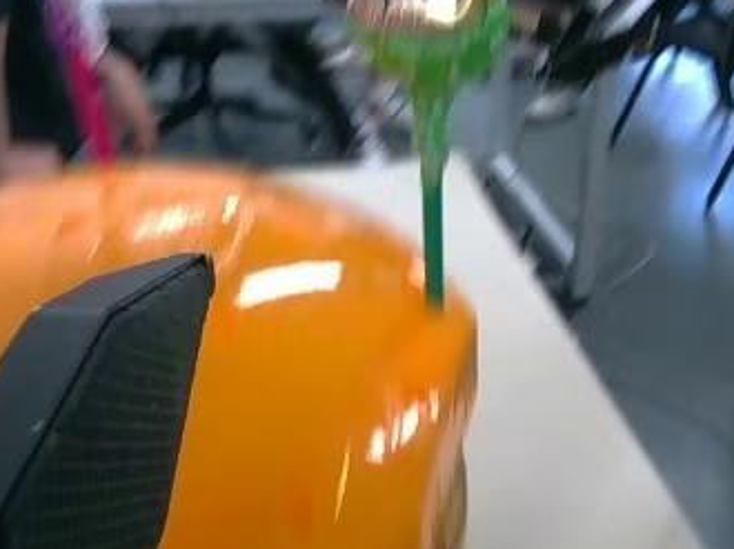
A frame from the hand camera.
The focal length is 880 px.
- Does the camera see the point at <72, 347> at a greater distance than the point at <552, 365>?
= no
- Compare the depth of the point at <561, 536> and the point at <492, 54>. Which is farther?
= point at <561, 536>
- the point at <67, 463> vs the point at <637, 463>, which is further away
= point at <637, 463>
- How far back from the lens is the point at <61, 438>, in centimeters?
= 6.7
